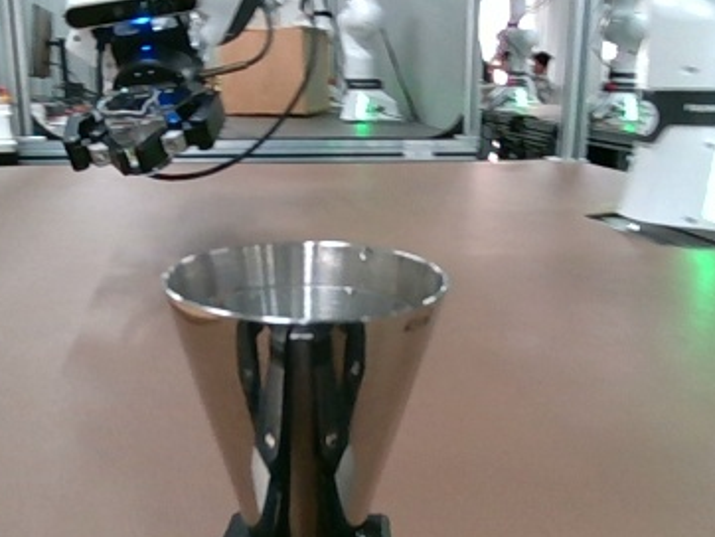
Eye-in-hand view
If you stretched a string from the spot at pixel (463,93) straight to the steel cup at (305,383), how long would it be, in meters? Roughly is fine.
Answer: roughly 2.13 meters
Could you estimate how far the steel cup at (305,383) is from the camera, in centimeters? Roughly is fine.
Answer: roughly 11 centimeters
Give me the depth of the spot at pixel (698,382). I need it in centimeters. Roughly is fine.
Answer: roughly 42 centimeters
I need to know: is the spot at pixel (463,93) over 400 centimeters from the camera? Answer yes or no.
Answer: no
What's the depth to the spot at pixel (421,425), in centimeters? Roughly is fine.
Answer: roughly 37 centimeters
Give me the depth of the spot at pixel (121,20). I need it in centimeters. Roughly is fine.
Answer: roughly 59 centimeters
